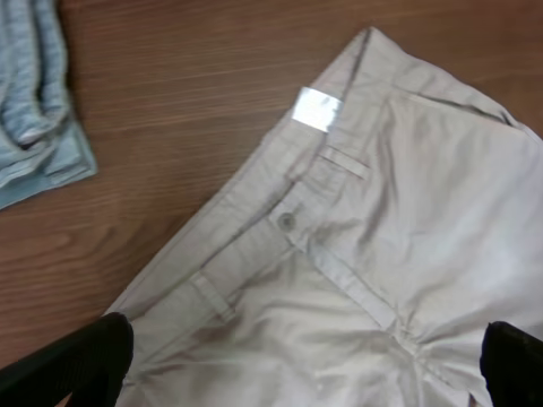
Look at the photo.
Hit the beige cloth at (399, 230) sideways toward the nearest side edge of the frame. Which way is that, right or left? right
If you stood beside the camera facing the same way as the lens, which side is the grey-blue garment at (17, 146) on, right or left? left
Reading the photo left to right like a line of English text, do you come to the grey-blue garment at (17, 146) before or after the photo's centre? before
